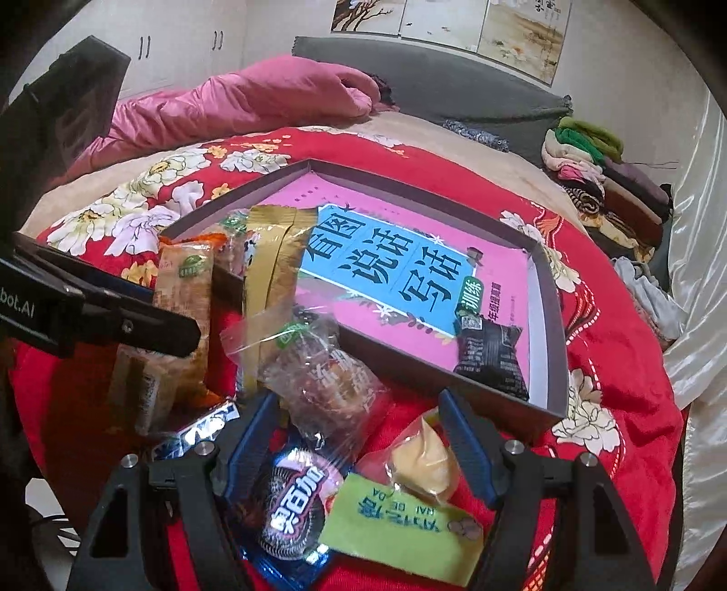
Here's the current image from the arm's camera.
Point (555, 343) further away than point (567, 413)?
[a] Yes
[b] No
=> [a]
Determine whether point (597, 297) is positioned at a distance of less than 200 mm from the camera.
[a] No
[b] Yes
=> [a]
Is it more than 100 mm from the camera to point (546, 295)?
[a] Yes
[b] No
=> [a]
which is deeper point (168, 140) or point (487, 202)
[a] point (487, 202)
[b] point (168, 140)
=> [b]
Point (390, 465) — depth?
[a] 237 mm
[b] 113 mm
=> [b]
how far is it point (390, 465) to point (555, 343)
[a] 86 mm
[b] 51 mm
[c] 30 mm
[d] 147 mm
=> [d]
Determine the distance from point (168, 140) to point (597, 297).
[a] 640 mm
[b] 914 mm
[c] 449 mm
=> [b]
